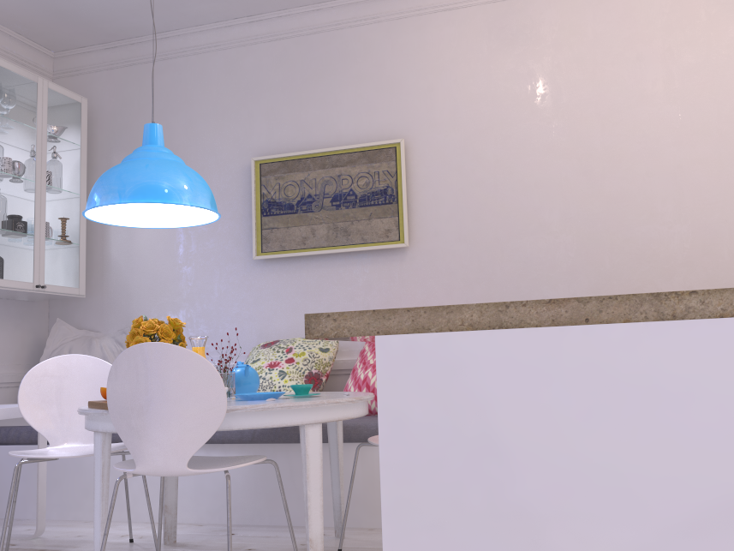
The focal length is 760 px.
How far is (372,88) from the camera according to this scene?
14.8 ft

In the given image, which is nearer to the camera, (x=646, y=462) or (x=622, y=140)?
(x=646, y=462)

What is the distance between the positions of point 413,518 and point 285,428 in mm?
2440

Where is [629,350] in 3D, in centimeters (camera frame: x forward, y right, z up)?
(118, 41, -12)

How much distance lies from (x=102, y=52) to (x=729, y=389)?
494 centimetres

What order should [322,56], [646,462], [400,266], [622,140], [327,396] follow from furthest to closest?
[322,56]
[400,266]
[622,140]
[327,396]
[646,462]

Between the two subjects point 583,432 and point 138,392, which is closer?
point 583,432

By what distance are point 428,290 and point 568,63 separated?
4.85ft

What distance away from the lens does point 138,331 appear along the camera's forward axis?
2.94 metres

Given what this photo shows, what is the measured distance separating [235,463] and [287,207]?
226 centimetres

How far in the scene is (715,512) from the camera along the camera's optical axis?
44.0 inches

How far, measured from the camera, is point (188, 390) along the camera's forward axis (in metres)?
2.38

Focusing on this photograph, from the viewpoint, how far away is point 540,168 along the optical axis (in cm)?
415

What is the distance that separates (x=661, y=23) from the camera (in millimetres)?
4012

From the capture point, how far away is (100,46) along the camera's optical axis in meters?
5.11

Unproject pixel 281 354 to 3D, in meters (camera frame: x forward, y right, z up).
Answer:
(4.18, -0.47, -0.43)

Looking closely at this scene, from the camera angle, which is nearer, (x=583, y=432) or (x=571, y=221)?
(x=583, y=432)

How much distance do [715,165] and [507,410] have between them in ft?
10.4

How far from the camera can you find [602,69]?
4092 mm

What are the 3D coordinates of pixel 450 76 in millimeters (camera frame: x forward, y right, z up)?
(4372, 482, 1151)

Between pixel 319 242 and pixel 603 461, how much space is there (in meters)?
3.39

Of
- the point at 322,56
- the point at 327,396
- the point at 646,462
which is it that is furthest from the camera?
the point at 322,56

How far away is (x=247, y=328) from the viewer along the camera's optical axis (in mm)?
4636
